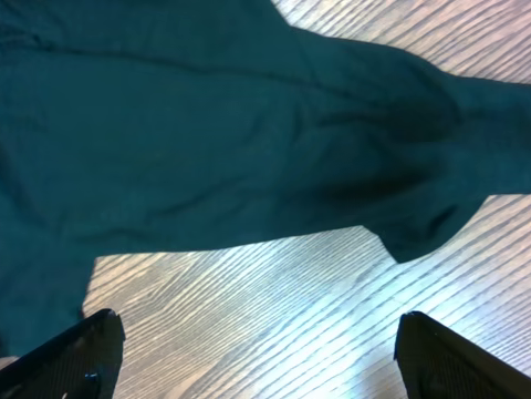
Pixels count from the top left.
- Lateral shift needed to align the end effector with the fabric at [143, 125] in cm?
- 10.3 cm to the left
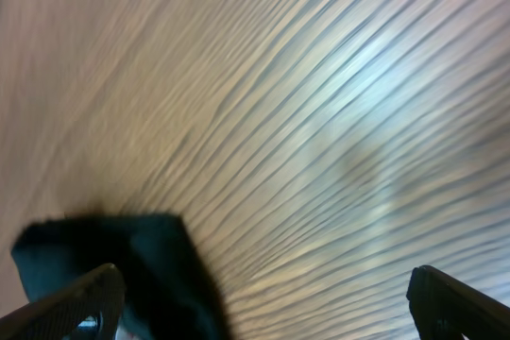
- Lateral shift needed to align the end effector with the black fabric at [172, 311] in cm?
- 8.1 cm to the left
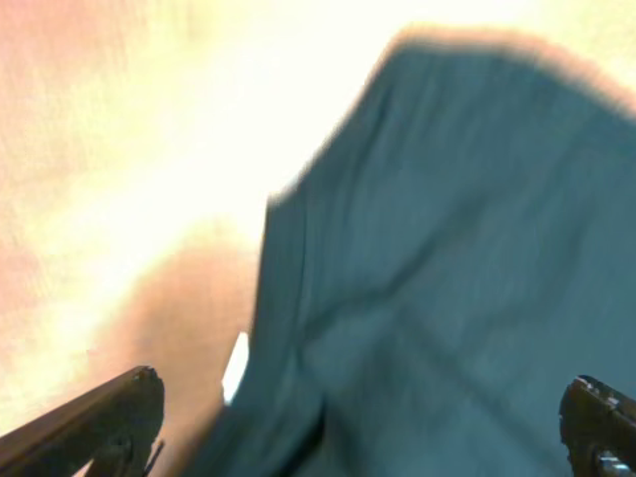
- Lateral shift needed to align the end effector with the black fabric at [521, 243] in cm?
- 8.7 cm to the right
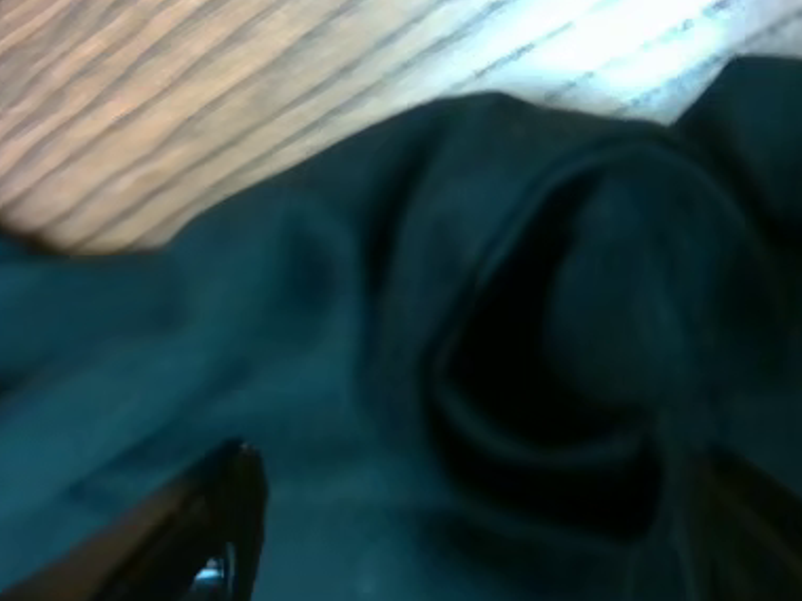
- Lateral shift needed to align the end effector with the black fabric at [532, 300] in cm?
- 1.4 cm to the right
